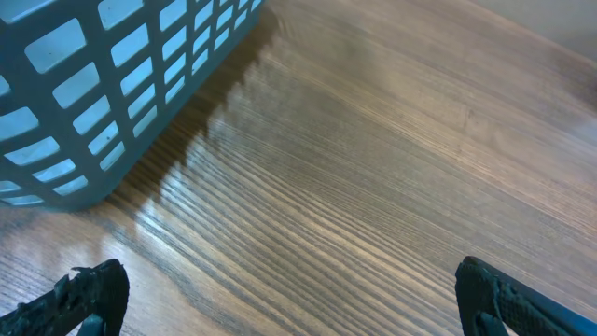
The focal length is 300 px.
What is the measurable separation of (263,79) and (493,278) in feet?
0.975

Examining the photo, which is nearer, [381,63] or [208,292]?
[208,292]

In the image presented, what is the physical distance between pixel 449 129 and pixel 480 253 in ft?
0.480

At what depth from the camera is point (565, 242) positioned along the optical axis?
1.011ft

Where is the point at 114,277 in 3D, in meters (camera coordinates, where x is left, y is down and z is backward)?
(0.055, 0.032, -0.088)

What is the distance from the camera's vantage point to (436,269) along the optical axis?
26.3cm

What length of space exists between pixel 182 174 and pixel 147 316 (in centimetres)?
11.0

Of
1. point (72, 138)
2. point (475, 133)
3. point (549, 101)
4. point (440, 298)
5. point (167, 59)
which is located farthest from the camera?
point (549, 101)

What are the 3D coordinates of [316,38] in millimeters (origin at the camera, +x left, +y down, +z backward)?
(-21, -167, -387)

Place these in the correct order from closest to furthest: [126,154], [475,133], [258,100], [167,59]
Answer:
1. [167,59]
2. [126,154]
3. [258,100]
4. [475,133]

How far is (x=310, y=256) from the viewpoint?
9.68 inches

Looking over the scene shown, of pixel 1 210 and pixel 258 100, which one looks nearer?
pixel 1 210

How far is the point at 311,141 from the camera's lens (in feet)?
0.996

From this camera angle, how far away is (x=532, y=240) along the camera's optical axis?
11.84 inches

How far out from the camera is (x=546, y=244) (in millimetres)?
302

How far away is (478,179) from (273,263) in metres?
0.240

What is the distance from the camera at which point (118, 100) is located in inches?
6.82

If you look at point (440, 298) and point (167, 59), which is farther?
point (440, 298)

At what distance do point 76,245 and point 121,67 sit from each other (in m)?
0.138

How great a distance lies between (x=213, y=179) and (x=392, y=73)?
0.263m

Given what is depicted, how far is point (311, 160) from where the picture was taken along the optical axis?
293 mm

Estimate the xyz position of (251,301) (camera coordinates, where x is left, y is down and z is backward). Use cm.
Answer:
(3.5, 9.6, -22.0)

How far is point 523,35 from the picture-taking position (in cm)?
51.0
